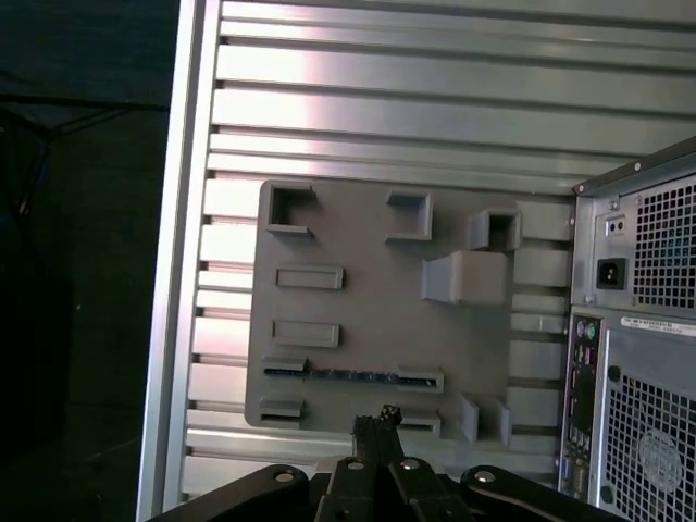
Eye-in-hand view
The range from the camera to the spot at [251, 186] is 372 mm.
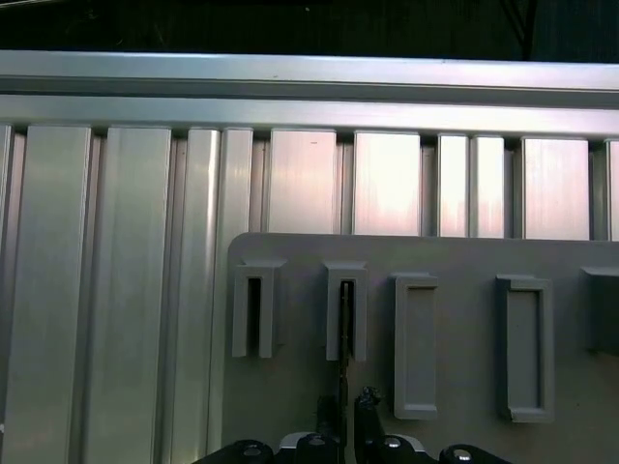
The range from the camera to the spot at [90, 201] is 180 mm.
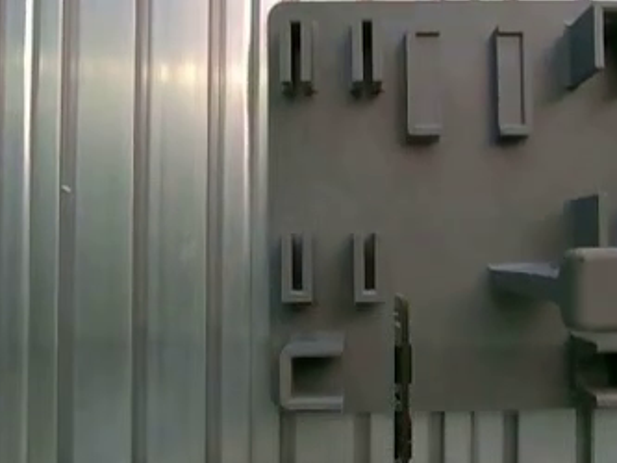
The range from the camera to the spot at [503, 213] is 380 mm.
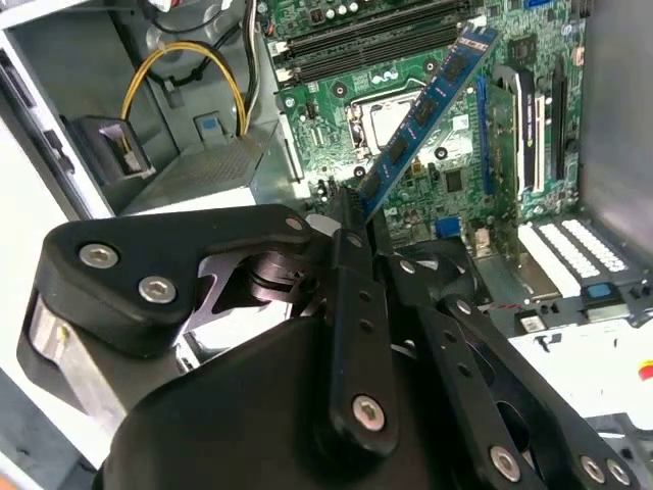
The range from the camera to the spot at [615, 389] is 493 mm.
